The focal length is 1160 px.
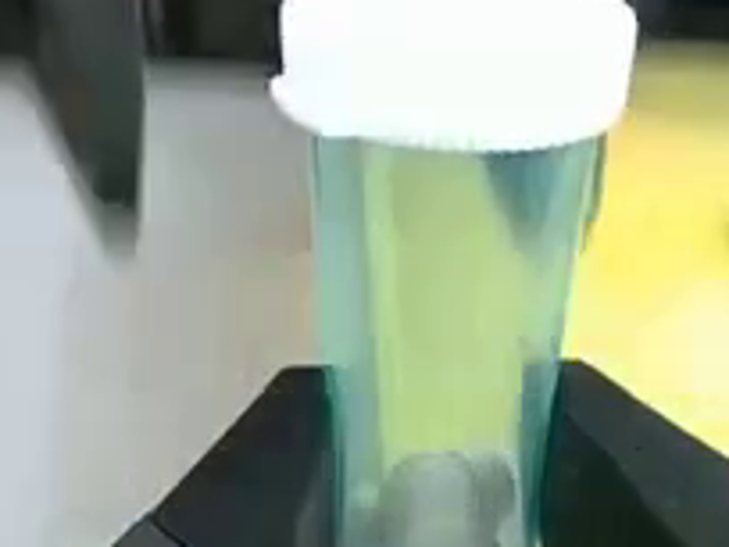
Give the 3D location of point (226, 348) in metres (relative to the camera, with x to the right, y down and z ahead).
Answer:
(-0.048, 0.025, 0.403)

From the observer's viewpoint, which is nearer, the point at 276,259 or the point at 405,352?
the point at 405,352

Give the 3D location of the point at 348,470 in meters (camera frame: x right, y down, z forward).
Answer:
(-0.001, 0.016, 0.098)

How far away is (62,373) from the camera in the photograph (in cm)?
38.2

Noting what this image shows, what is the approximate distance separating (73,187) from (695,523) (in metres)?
0.403

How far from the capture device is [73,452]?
1.180 ft

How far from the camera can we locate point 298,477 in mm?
82

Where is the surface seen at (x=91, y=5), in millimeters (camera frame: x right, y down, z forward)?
(-30, -29, 126)

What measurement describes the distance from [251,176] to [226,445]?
0.395 m

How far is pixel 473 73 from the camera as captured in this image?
0.075 meters

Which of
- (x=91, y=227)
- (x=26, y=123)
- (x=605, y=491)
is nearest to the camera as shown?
(x=605, y=491)

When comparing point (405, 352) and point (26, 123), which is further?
point (26, 123)

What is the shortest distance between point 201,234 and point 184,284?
0.029 meters

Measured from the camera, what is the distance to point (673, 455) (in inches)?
3.39

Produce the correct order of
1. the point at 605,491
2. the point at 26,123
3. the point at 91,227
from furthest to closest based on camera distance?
the point at 26,123, the point at 91,227, the point at 605,491

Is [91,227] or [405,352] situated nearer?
[405,352]

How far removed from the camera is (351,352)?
9.1 centimetres

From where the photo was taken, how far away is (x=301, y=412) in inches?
3.73

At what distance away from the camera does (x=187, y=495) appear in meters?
0.079

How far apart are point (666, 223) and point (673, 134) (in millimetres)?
39

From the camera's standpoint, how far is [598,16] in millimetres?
83

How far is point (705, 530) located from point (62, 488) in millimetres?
301

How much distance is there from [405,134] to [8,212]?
0.384 metres
